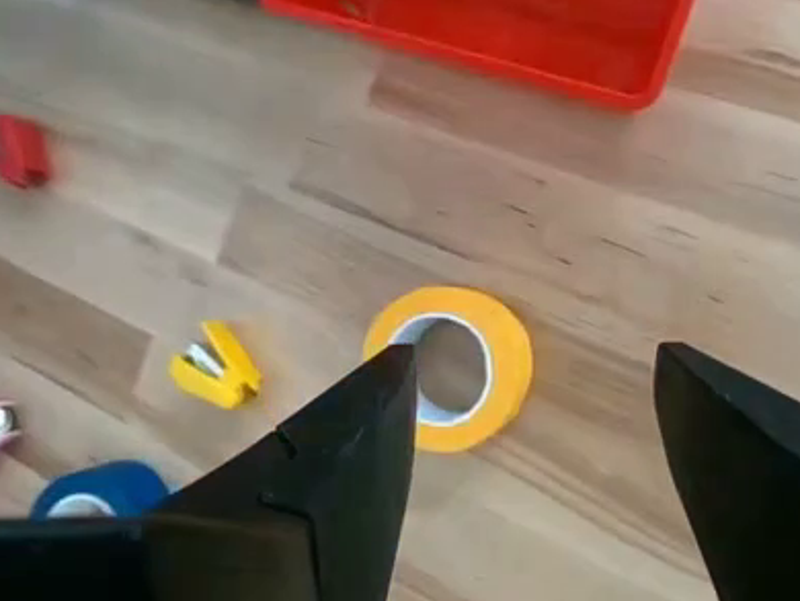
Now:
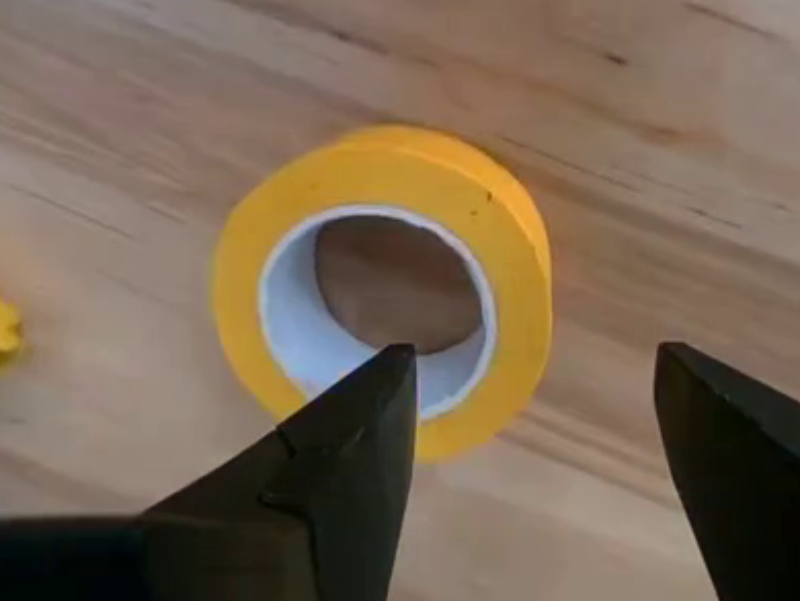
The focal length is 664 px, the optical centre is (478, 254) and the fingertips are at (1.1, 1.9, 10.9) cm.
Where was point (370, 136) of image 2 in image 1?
[448, 288]
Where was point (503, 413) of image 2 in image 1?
[487, 427]
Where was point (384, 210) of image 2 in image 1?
[445, 315]
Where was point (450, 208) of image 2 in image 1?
[476, 315]
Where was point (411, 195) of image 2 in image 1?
[460, 308]
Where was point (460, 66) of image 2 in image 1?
[495, 263]
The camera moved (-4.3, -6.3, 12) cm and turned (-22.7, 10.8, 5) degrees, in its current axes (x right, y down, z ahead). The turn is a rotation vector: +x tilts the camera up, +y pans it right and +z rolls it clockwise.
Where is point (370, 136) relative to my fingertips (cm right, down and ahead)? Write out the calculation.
In image 1: (448, 288)
Lens distortion: small
Without the rotation = (448, 288) rotated by (22.7, -10.8, -5) degrees = (304, 21)
Shift in y = 21 - 136 = -115 px
Pixels from centre = 21 - 254 = -233 px
Depth = (focal length * move down - pixels from centre * move ahead) / shift = (664 * (-6.3) - (-233) * 12) / (-115) = (-4183.2 - (-2796)) / (-115) = -1387.2 / (-115) = 12.1 cm
Right of the camera = (x - centre x) * depth / focal length = (370 - 478) * 12.1 / 664 = -2.0 cm
Down from the camera = (y - centre y) * depth / focal length = (136 - 254) * 12.1 / 664 = -2.2 cm
From the fingertips = (right, down, depth) - fingertips = (-2.0, -2.2, 12.1) - (1.1, 1.9, 10.9) = (-3.1, -4.1, 1.2) cm
Is that point where the fingertips would close? no
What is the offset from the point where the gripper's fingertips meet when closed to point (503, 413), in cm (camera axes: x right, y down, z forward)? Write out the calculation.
In image 1: (487, 427)
Lens distortion: small
Without the rotation = (487, 427) rotated by (22.7, -10.8, -5) degrees = (364, 164)
Shift in y = 164 - 413 = -249 px
Pixels from centre = 164 - 254 = -90 px
Depth = (focal length * move down - pixels from centre * move ahead) / shift = (664 * (-6.3) - (-90) * 12) / (-249) = (-4183.2 - (-1080)) / (-249) = -3103.2 / (-249) = 12.5 cm
Right of the camera = (x - centre x) * depth / focal length = (503 - 478) * 12.5 / 664 = 0.5 cm
Down from the camera = (y - centre y) * depth / focal length = (413 - 254) * 12.5 / 664 = 3.0 cm
From the fingertips = (right, down, depth) - fingertips = (0.5, 3.0, 12.5) - (1.1, 1.9, 10.9) = (-0.6, 1.1, 1.6) cm
Is that point where the fingertips would close? maybe
